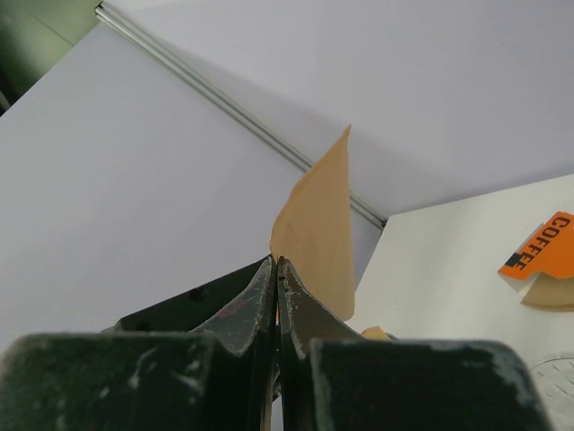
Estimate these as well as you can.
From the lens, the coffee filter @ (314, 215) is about 7 inches away.
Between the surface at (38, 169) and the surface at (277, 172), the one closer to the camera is the surface at (38, 169).
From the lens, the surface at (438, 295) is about 27 inches away.
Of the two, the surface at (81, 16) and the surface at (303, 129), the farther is the surface at (81, 16).
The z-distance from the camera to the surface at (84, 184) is 31 inches.
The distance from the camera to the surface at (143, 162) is 34 inches.
